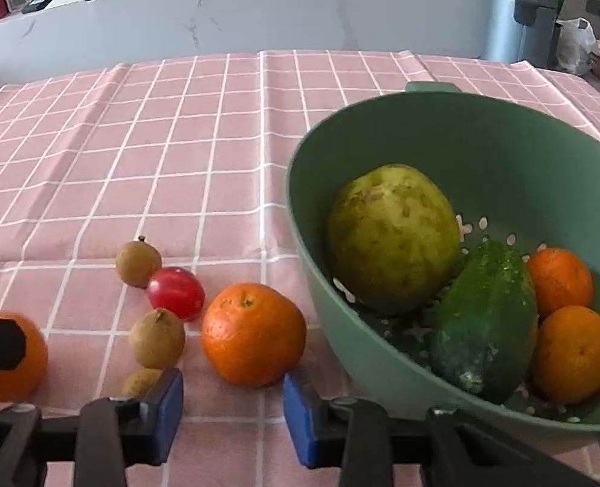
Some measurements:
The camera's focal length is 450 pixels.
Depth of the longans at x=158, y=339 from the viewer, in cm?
18.9 centimetres.
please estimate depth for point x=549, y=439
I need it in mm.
105 millimetres.
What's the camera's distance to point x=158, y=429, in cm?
8.8 centimetres.
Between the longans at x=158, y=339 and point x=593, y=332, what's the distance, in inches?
7.8 inches.
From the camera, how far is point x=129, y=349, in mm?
207 millimetres.
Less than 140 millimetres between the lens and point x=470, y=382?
Yes.
